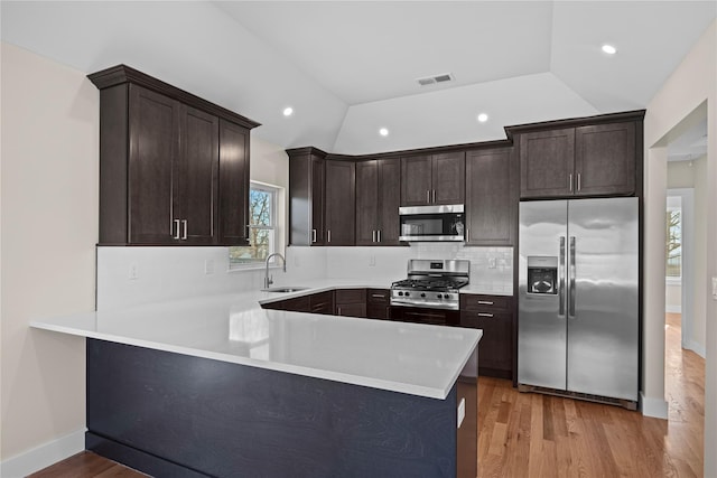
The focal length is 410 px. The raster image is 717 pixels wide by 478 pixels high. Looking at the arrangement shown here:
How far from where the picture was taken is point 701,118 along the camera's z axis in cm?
251

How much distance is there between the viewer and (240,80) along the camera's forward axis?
3.40 m

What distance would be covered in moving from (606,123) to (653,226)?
983 millimetres

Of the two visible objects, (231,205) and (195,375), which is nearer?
(195,375)

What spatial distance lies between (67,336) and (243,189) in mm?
1688

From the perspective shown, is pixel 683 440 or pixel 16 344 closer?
pixel 16 344

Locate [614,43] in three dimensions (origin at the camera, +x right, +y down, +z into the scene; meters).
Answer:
(1.72, -1.32, 2.77)

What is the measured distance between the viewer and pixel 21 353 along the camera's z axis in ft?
7.86

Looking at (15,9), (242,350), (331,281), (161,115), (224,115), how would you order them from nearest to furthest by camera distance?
(242,350) → (15,9) → (161,115) → (224,115) → (331,281)

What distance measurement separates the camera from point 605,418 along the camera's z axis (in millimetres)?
3279

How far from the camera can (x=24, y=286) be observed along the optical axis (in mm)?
2383

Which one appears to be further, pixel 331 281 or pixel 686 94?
pixel 331 281

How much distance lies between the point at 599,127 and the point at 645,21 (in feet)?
4.29

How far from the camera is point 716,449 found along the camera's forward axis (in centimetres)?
200

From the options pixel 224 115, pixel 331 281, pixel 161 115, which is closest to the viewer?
pixel 161 115

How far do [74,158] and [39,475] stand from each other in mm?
1913

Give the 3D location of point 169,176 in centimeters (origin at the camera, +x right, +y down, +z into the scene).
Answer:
(-133, -44, 290)

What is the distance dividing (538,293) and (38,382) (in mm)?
3816

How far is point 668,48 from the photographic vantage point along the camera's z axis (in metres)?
2.57

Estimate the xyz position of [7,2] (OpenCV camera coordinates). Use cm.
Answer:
(-181, -122, 212)

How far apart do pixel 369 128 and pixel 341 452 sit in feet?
12.4

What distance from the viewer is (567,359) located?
3.65 metres

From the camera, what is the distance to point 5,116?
7.47ft
